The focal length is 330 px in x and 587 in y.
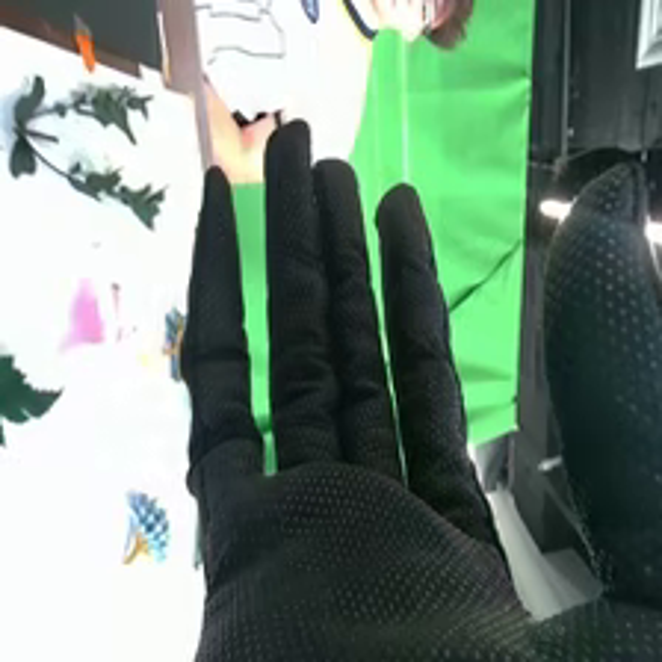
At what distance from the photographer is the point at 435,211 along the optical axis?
112.6 centimetres

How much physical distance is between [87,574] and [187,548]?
0.115 meters

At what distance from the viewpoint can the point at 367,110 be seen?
3.458 ft

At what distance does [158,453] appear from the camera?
26.0cm

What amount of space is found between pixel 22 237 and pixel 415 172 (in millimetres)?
1060

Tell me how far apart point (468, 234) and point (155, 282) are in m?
1.084

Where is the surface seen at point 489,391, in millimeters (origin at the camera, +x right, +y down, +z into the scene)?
(591, 135, 1269)

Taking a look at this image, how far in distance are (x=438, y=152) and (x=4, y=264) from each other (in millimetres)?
1108

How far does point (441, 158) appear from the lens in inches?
43.21

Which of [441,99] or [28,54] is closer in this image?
[28,54]

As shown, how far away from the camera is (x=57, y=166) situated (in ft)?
0.602

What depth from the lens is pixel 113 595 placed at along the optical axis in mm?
204

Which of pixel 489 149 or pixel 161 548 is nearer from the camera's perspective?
pixel 161 548

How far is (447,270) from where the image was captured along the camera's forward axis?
3.828 feet

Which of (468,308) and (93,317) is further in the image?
(468,308)

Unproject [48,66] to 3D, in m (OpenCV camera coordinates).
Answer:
(-0.158, -0.082, 0.184)

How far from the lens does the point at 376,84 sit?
41.04 inches

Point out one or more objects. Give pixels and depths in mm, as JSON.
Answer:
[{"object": "blue flower", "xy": [146, 527], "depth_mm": 221}, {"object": "green leafy sprig", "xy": [99, 184], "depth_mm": 214}, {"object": "pink flower", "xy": [90, 314], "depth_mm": 199}]
